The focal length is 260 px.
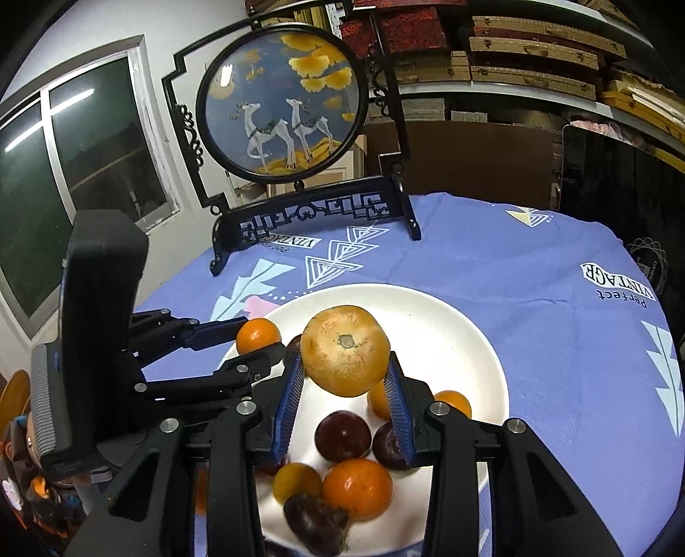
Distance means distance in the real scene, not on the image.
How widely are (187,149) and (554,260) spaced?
2.142 ft

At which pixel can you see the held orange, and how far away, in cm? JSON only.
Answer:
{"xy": [258, 336], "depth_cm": 18.4}

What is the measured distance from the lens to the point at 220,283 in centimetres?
43.2

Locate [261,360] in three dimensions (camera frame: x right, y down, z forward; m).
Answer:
(-0.054, 0.045, 0.162)

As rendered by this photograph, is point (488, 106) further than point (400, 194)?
Yes

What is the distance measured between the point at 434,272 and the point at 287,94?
36.9cm

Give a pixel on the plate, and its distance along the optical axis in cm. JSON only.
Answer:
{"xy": [462, 325], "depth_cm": 22.2}

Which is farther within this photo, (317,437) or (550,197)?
(550,197)

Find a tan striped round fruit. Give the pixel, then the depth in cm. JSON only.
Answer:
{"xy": [344, 349], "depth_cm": 10.8}

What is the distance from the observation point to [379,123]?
1004 millimetres

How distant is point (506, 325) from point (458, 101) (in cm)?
104.4

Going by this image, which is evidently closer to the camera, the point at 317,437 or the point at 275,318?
the point at 317,437

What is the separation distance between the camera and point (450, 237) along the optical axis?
0.402 m

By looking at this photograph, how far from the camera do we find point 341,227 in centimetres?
50.3

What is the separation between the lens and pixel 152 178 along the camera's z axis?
3.361 ft

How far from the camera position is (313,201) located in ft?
1.510

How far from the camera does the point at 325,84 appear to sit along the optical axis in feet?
1.081

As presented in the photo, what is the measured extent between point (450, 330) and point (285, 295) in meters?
0.226

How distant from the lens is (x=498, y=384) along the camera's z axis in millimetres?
169

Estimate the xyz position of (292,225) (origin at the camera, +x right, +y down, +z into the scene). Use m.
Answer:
(-0.101, -0.129, 0.496)
